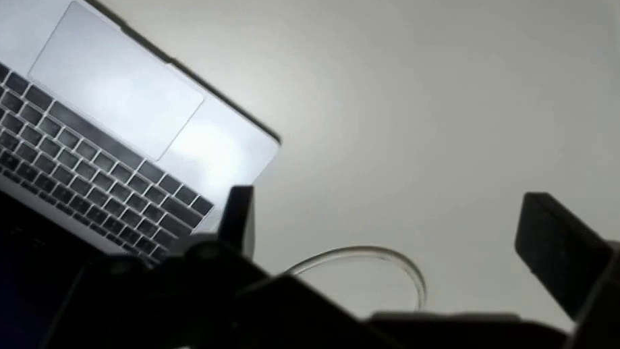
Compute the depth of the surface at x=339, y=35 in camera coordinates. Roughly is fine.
Roughly 43 cm from the viewpoint.
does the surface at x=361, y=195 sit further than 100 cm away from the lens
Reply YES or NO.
NO
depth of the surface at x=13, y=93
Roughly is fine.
The camera is 43 cm from the surface at x=13, y=93.
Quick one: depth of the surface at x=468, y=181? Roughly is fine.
I'd estimate 49 cm.
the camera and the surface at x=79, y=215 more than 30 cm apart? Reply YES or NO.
YES
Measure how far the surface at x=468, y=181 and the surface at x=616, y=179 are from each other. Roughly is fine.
Around 15 cm.
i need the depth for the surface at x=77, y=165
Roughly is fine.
47 cm, roughly.
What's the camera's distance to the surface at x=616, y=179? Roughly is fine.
50 cm from the camera.
